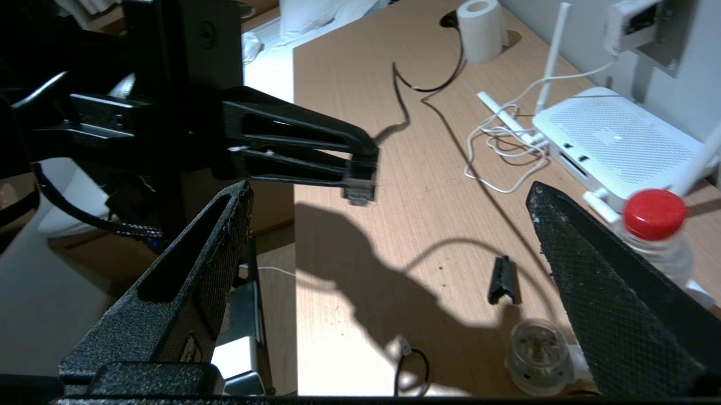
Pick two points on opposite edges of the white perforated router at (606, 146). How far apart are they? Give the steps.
Real size ≈ 13.1 cm
Endpoints: (578, 180), (640, 107)
Apparent size = √((640 - 578)² + (180 - 107)²) = 96 px
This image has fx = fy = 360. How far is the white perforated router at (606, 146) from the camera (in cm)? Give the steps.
Distance from the camera = focal length × real size / apparent size = 360 × 13.1 / 96 = 49.1 cm
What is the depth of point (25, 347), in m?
1.614
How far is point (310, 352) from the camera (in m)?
0.481
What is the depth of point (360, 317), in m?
0.487
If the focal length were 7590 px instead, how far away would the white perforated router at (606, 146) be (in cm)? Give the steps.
Distance from the camera = focal length × real size / apparent size = 7590 × 13.1 / 96 = 1035.7 cm
